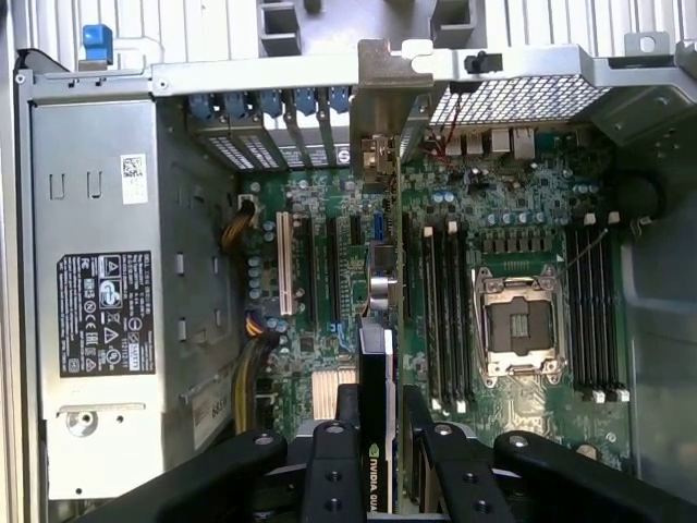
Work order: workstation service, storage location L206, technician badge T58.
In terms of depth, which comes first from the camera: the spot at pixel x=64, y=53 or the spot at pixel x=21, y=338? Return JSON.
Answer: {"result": "spot at pixel x=21, y=338"}
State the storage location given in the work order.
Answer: L206
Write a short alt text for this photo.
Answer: Robot gripper holding a graphics card over a motherboard
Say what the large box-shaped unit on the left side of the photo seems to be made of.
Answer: It seems to be made of silvery sheet metal.
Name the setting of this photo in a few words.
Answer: Inside an open computer case
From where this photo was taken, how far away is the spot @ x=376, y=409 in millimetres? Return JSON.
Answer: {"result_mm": 140}
